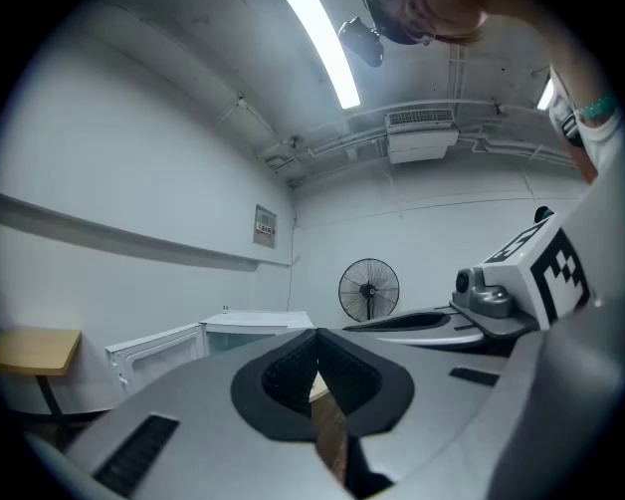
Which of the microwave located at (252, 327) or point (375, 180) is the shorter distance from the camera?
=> the microwave located at (252, 327)
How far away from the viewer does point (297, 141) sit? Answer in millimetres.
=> ~1663 millimetres
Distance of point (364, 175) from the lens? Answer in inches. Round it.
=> ~90 inches
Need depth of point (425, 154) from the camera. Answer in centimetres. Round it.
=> ~165 centimetres
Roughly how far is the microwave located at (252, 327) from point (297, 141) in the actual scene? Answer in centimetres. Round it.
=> ~203 centimetres
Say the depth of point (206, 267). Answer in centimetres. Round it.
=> ~134 centimetres
